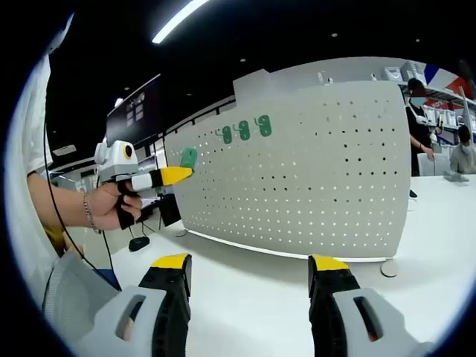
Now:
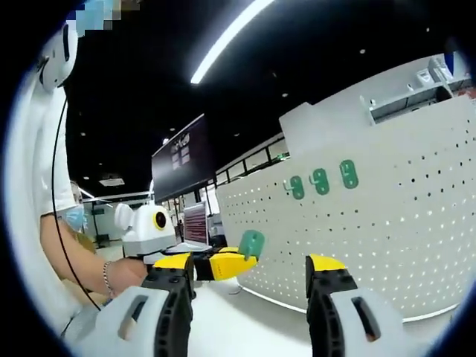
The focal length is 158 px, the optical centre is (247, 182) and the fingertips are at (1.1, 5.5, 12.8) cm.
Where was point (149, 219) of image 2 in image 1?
[121, 148]
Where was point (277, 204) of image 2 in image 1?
[212, 148]
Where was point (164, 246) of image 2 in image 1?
[130, 171]
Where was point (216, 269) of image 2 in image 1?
[164, 176]
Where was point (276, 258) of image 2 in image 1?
[219, 204]
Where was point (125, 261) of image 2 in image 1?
[101, 187]
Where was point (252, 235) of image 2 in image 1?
[189, 151]
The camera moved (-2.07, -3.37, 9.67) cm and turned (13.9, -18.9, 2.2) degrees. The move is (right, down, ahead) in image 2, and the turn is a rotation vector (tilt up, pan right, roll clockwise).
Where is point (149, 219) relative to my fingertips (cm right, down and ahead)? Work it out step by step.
In image 1: (121, 148)
Lens distortion: too large to triangulate
Depth by eye ≈ 16.6 cm
Right of the camera ≈ -12.1 cm
Down from the camera ≈ 4.5 cm
Offset = (right, down, depth) - fingertips = (-12.1, 4.5, 16.6) - (1.1, 5.5, 12.8) = (-13.2, -1.0, 3.8) cm
If I closed now, would that point be between the fingertips? no
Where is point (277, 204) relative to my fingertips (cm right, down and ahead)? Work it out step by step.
In image 1: (212, 148)
Lens distortion: too large to triangulate
Depth by eye ≈ 32.7 cm
Right of the camera ≈ 6.5 cm
Down from the camera ≈ 4.5 cm
Offset = (right, down, depth) - fingertips = (6.5, 4.5, 32.7) - (1.1, 5.5, 12.8) = (5.4, -1.0, 19.9) cm
If I closed now, would that point be between the fingertips? no
